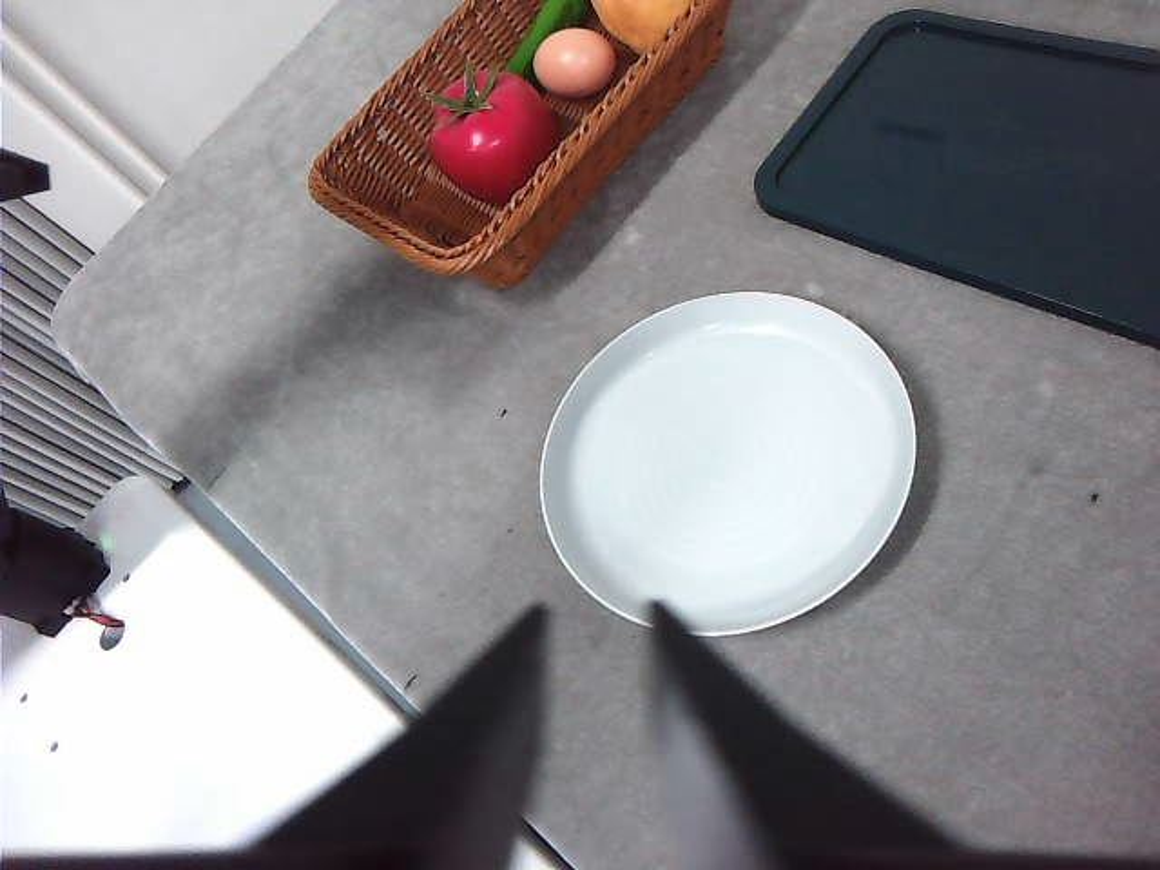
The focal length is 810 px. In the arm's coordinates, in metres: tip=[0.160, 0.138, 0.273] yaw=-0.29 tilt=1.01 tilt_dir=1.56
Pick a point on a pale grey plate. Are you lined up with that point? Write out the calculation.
Pale grey plate: at (725, 455)
Going straight down, the gripper lands at: (850, 841)
Error right in the picture: about -0.030 m
Error up in the picture: about 0.175 m
Picture right, in the arm's axes = (cos(yaw), sin(yaw)) = (cos(-0.29), sin(-0.29)) = (0.958, -0.286)
Picture up, in the arm's axes = (-sin(yaw), cos(yaw)) = (0.286, 0.958)
Move = error right * picture right + error up * picture up = -0.030 * (0.958, -0.286) + 0.175 * (0.286, 0.958) = (0.021, 0.176) m
Goal = tip + move = (0.160, 0.138) + (0.021, 0.176) = (0.181, 0.314) m
Length of the move = sqrt(0.021^2 + 0.176^2) = 0.177 m
Lined up (within 0.02 m)? 0.177 >= 0.02, so no
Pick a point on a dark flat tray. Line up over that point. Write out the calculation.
Dark flat tray: at (979, 153)
Going straight down, the gripper lands at: (850, 841)
Error right in the picture: about 0.124 m
Error up in the picture: about 0.326 m
Picture right, in the arm's axes = (cos(yaw), sin(yaw)) = (cos(-0.29), sin(-0.29)) = (0.958, -0.286)
Picture up, in the arm's axes = (-sin(yaw), cos(yaw)) = (0.286, 0.958)
Move = error right * picture right + error up * picture up = 0.124 * (0.958, -0.286) + 0.326 * (0.286, 0.958) = (0.212, 0.277) m
Goal = tip + move = (0.160, 0.138) + (0.212, 0.277) = (0.372, 0.415) m
Length of the move = sqrt(0.212^2 + 0.277^2) = 0.349 m
Lined up to begin with (within 0.02 m)? 0.349 >= 0.02, so no
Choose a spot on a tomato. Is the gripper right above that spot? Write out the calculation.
Tomato: at (493, 133)
Going straight down, the gripper lands at: (850, 841)
Error right in the picture: about -0.132 m
Error up in the picture: about 0.377 m
Picture right, in the arm's axes = (cos(yaw), sin(yaw)) = (cos(-0.29), sin(-0.29)) = (0.958, -0.286)
Picture up, in the arm's axes = (-sin(yaw), cos(yaw)) = (0.286, 0.958)
Move = error right * picture right + error up * picture up = -0.132 * (0.958, -0.286) + 0.377 * (0.286, 0.958) = (-0.019, 0.399) m
Goal = tip + move = (0.160, 0.138) + (-0.019, 0.399) = (0.141, 0.537) m
Length of the move = sqrt((-0.019)^2 + 0.399^2) = 0.399 m
Lined up (within 0.02 m)? 0.399 >= 0.02, so no
